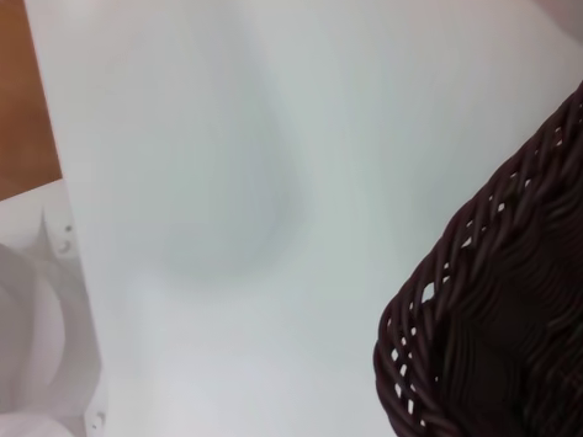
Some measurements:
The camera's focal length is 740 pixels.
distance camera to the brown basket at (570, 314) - 28.5 centimeters
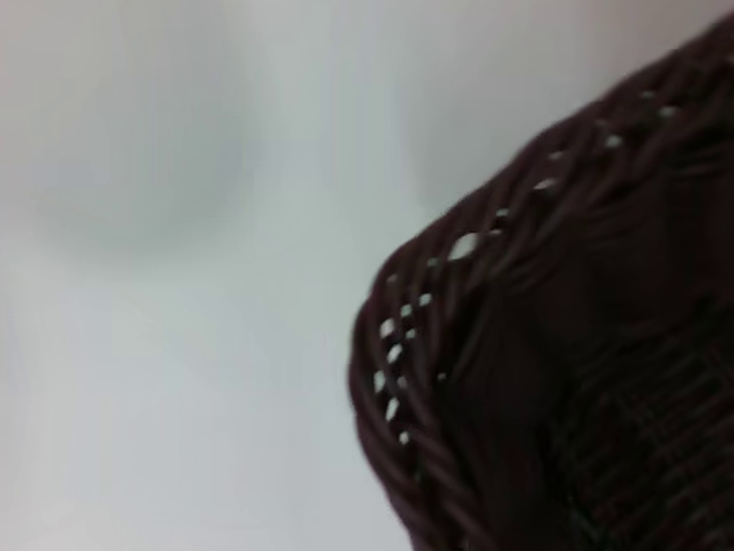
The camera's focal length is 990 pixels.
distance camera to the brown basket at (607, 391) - 26.6 centimeters
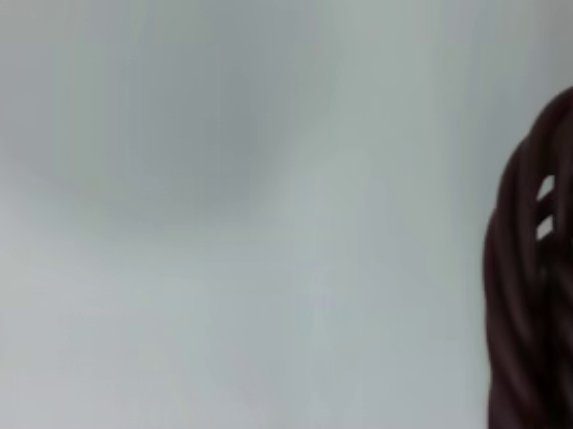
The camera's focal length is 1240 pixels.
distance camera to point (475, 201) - 27.3 centimeters
